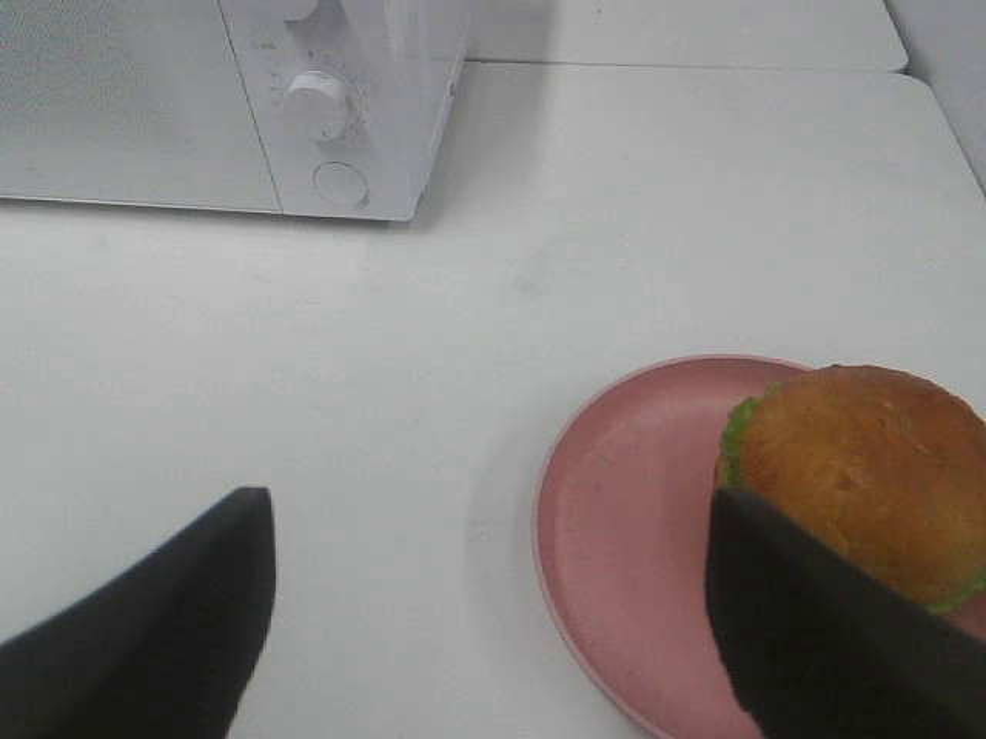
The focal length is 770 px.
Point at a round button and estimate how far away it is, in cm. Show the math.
Pixel: (341, 183)
Endpoints: (316, 184), (367, 184)
Size in pixels = 367 - 316 = 51 px
True size ≈ 3.5 cm
Distance from the camera = focal length * true size / size in pixels = 770 * 3.5 / 51 = 52.8 cm
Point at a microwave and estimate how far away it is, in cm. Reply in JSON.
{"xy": [262, 107], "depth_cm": 47.4}
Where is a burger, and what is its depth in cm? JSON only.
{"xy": [868, 454], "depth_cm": 27.0}
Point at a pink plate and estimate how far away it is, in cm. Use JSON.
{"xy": [621, 511], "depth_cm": 38.0}
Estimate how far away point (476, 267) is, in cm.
51.8
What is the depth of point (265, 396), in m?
0.447
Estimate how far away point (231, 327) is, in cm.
48.6
